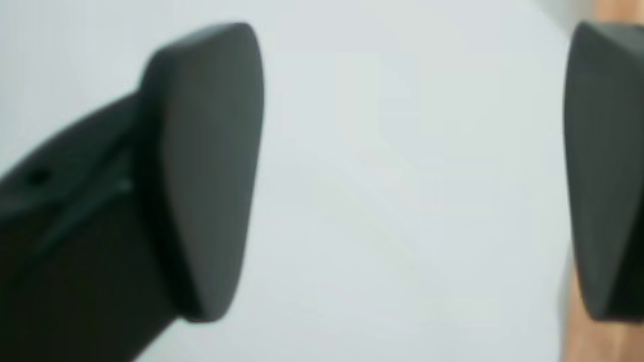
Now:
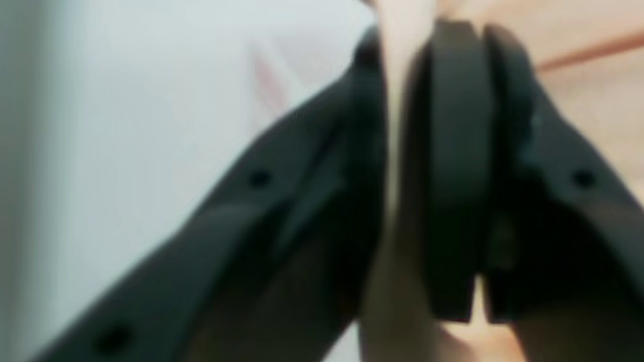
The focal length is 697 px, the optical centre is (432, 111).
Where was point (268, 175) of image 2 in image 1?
on the gripper
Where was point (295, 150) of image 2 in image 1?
on the gripper
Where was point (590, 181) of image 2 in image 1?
on the gripper
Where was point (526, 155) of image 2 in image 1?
on the gripper
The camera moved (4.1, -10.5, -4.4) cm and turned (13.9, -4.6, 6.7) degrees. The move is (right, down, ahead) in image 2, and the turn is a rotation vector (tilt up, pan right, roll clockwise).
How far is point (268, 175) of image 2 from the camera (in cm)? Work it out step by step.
Match in image 1: it moves with the camera, so can't triangulate
Estimated depth: about 8.8 cm
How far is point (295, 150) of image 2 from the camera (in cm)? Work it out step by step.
Match in image 1: it moves with the camera, so can't triangulate
Estimated depth: about 9.2 cm
